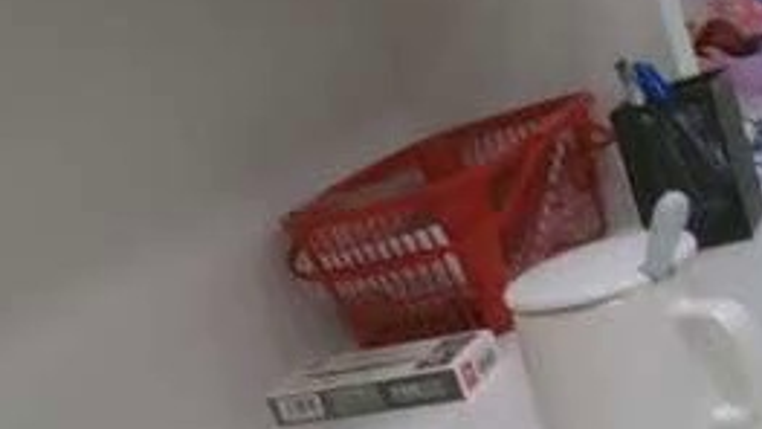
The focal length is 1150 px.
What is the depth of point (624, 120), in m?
0.78
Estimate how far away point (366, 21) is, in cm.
96.7
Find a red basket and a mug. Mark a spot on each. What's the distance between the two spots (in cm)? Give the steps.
Red basket: at (415, 242), depth ≈ 75.4 cm
Mug: at (656, 386), depth ≈ 46.3 cm
Offset across the image ≈ 11.9 cm
Depth offset = 75.4 - 46.3 = 29.1 cm
Straight-line distance = √(offset across the image² + depth offset²) = √(11.9² + 29.1²) = 31.4 cm
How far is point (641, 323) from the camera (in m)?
0.46
